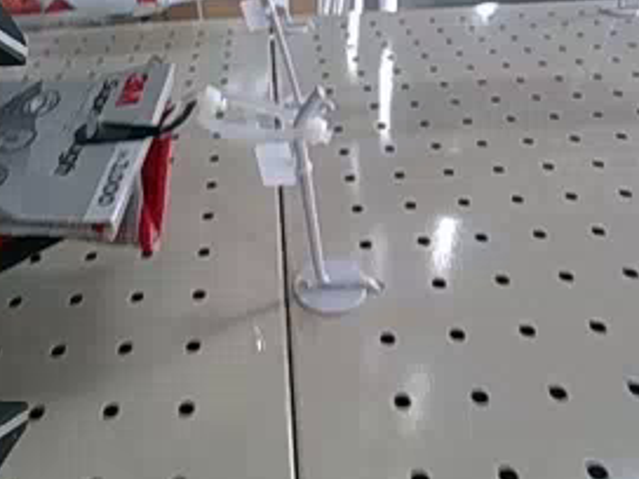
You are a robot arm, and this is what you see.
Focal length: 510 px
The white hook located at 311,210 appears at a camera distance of 0.196 meters.
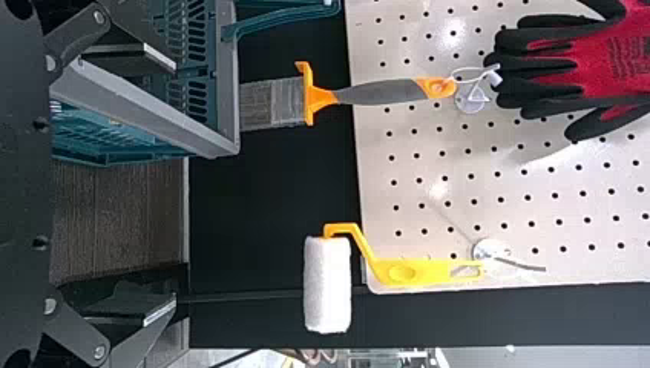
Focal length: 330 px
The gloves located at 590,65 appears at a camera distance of 0.299 meters.
